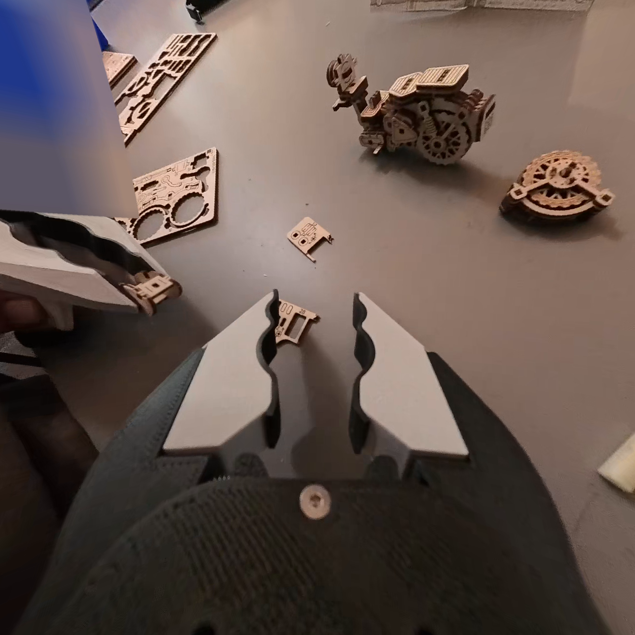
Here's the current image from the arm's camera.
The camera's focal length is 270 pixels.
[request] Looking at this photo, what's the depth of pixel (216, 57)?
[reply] 319 mm
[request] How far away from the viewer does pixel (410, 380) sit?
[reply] 81 mm
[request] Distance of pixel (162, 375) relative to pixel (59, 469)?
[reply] 86 mm
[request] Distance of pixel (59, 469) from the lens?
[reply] 175 mm
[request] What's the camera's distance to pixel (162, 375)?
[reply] 185 mm
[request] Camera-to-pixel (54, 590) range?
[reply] 43 mm
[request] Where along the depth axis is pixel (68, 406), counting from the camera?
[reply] 198 mm
